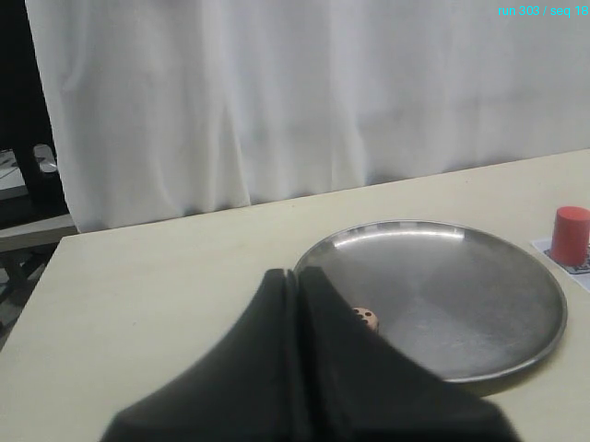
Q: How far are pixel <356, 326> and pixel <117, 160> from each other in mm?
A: 608 mm
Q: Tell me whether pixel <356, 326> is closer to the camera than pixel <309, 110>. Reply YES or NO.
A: YES
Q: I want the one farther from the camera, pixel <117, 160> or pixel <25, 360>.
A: pixel <117, 160>
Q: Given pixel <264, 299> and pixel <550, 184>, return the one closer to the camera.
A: pixel <264, 299>
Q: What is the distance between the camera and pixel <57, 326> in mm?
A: 470 mm
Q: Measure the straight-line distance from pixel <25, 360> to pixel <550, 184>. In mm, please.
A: 698 mm
